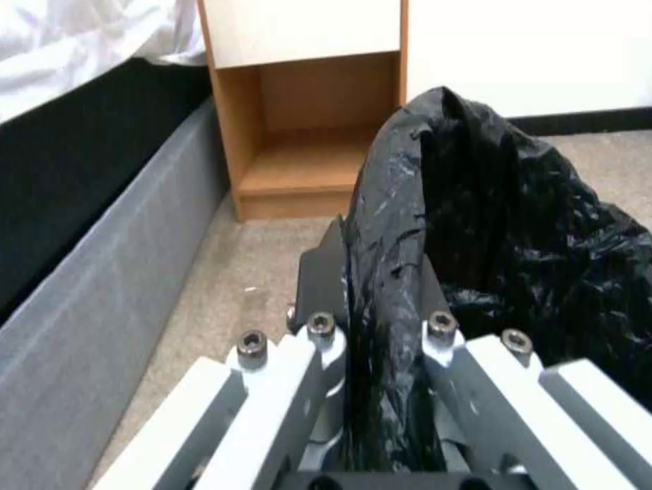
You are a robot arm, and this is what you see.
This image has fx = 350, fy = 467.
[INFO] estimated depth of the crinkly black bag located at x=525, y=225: 21 cm
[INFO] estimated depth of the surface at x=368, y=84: 99 cm
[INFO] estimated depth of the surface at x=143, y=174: 62 cm
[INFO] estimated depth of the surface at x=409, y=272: 10 cm
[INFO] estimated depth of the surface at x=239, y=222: 85 cm
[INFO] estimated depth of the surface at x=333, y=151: 91 cm
